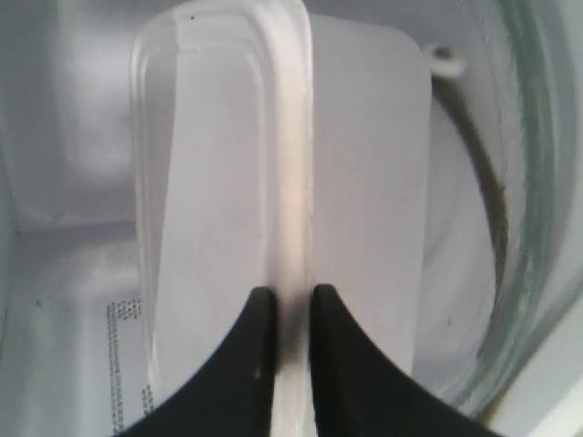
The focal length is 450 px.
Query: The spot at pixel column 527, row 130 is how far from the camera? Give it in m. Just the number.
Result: 0.132
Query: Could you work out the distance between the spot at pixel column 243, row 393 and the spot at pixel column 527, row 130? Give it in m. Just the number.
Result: 0.110
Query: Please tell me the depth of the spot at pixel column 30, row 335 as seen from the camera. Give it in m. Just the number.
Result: 0.273
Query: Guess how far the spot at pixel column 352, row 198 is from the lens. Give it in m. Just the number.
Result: 0.130
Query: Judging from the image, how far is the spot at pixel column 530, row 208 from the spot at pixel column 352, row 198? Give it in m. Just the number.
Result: 0.053
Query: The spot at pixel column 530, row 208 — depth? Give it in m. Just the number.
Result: 0.134
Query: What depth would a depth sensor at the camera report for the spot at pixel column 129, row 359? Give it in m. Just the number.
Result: 0.293
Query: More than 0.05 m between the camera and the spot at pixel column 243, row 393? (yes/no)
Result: yes
